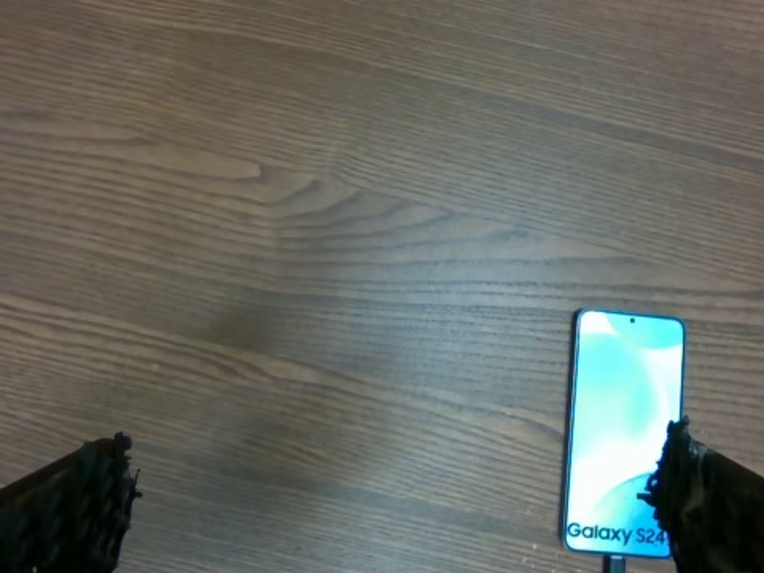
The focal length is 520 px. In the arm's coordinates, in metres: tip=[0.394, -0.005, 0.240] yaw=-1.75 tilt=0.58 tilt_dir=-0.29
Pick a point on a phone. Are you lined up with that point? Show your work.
Phone: pixel (629, 344)
Going straight down, the gripper lands at: (347, 383)
Error right in the picture ≈ 0.187 m
Error up in the picture ≈ 0.027 m
Picture right, in the arm's axes = (cos(yaw), sin(yaw)) = (cos(-1.75), sin(-1.75)) = (-0.178, -0.984)
Picture up, in the arm's axes = (-sin(yaw), cos(yaw)) = (0.984, -0.178)
Move = error right × picture right + error up × picture up = 0.187 × (-0.178, -0.984) + 0.027 × (0.984, -0.178) = (-0.007, -0.189) m
New position = tip + move = (0.394, -0.005) + (-0.007, -0.189) = (0.387, -0.194) m
Length of the move = √((-0.007)² + (-0.189)²) = 0.189 m
Lined up (within 0.02 m)? 0.189 ≥ 0.02, so no
